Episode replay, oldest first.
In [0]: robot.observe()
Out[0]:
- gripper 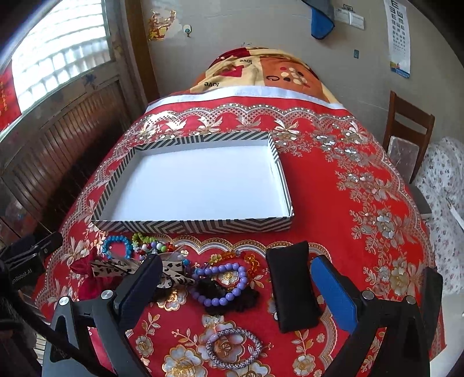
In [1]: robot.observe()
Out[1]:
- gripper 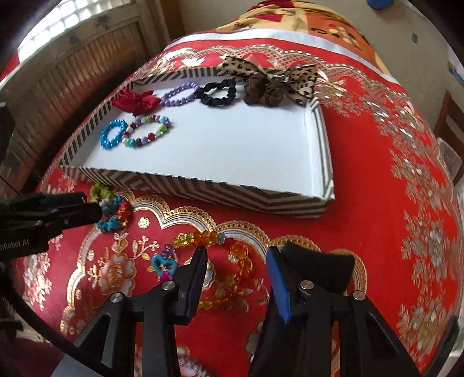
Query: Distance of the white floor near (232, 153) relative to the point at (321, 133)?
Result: 9.1 cm
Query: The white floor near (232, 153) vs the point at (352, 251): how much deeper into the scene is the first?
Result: 5.2 cm
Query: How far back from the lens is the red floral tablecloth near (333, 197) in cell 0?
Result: 28.2 cm
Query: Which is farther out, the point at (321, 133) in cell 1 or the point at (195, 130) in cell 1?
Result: The point at (195, 130) in cell 1
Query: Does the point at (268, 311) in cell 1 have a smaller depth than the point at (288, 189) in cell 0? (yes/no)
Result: Yes
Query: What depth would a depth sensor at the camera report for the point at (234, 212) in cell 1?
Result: 14.9 cm
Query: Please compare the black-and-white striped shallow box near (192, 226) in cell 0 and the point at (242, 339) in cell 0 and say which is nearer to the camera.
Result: The point at (242, 339) in cell 0
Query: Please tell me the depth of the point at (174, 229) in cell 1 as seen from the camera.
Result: 14.6 cm
